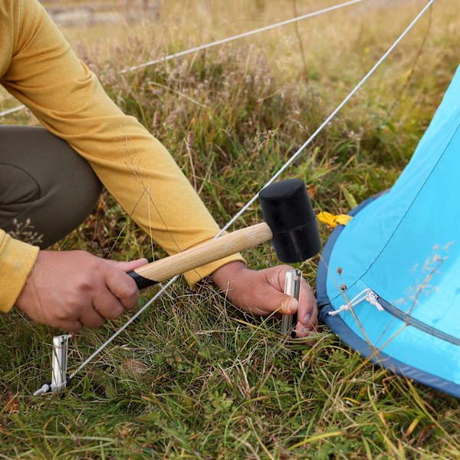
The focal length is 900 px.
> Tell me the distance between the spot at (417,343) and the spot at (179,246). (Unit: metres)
About 0.300 m.
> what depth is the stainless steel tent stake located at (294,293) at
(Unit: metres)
1.007 m from the camera.
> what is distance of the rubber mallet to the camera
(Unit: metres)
Maybe 0.971 m.
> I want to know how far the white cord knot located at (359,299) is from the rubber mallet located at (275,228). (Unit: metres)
About 0.147 m apart.
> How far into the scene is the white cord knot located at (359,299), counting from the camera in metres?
1.040 m or so.
